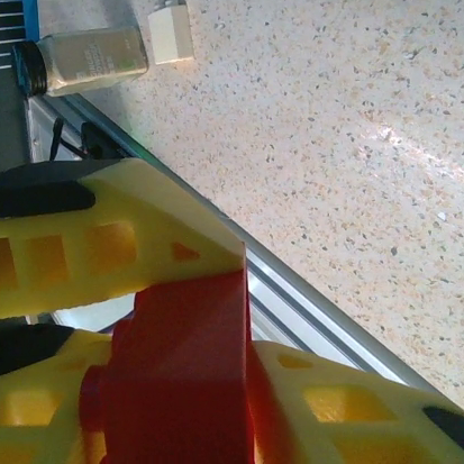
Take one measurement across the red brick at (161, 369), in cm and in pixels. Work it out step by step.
Physical span ≈ 2.1 cm
Edge pixels: (102, 371), (246, 367)
Span in the image = √((246 − 102)² + (371 − 367)²) = 144 px
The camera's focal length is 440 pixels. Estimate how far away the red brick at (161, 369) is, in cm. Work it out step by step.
Distance from the camera = focal length × physical span / span in the image = 440 × 2.1 / 144 = 6.4 cm
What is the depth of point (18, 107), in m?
0.694
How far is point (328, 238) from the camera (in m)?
0.281
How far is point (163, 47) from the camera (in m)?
0.336
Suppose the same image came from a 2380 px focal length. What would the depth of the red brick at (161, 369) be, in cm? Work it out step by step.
Distance from the camera = focal length × physical span / span in the image = 2380 × 2.1 / 144 = 34.7 cm
